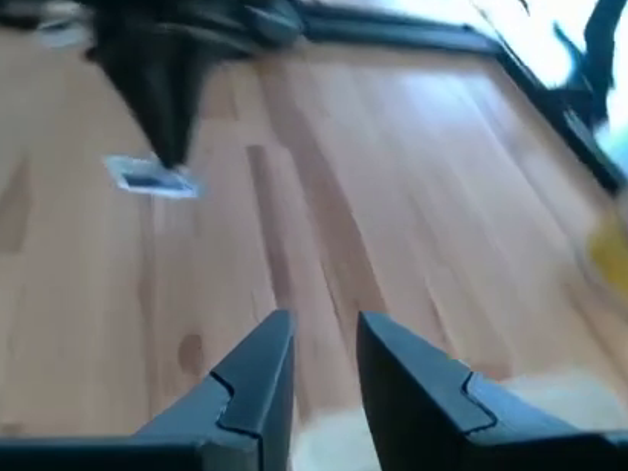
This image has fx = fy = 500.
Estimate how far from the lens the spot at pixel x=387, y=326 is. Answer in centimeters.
I'd say 9.5cm.
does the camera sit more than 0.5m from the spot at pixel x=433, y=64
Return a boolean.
true
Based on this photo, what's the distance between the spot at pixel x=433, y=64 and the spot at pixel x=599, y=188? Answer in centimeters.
The distance is about 26.9cm.
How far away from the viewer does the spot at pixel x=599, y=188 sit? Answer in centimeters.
It's 58.0cm away.
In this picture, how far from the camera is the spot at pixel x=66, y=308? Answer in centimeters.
That's 32.6cm.
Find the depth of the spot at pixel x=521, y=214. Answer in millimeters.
It's roughly 516mm from the lens.
